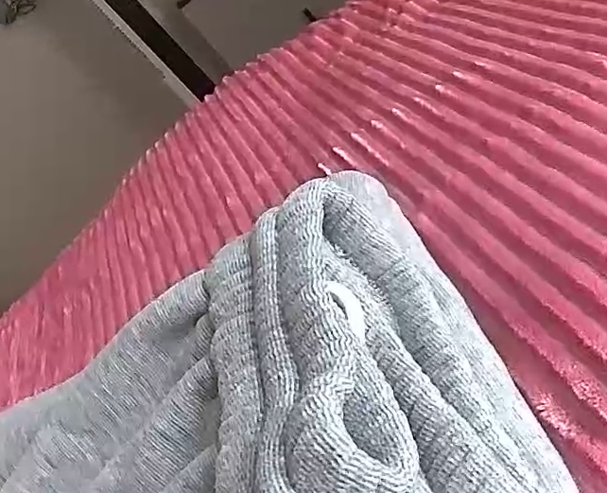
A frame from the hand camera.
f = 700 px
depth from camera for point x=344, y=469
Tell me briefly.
Depth: 6.0 inches.
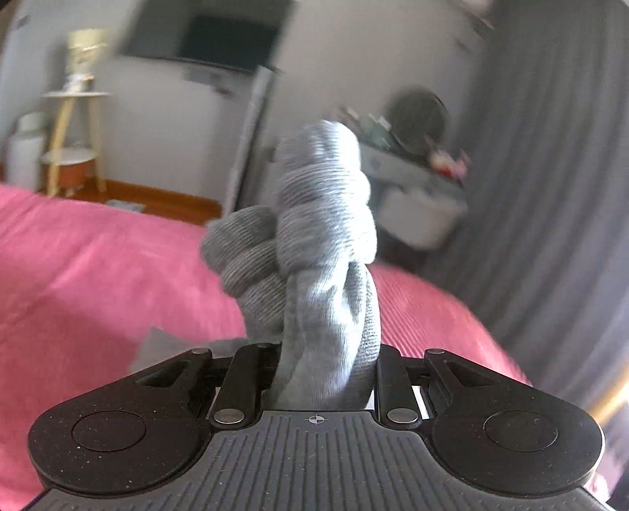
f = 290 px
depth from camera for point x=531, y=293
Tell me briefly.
Depth: 41.9 inches.
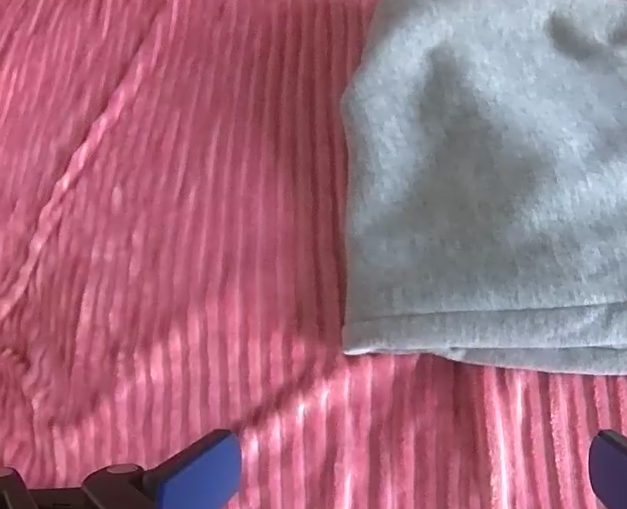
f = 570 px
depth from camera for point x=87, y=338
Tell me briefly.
Depth: 14.0 inches.
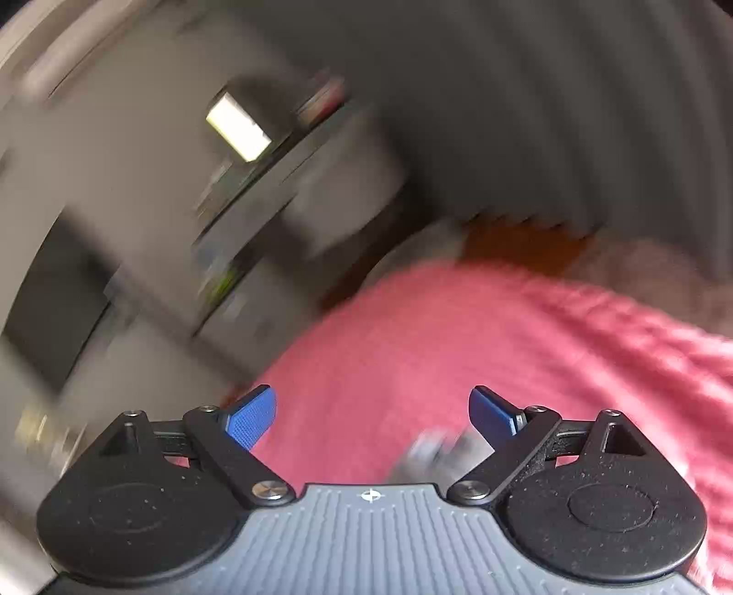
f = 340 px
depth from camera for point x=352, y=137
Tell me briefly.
Depth: 40.6 inches.
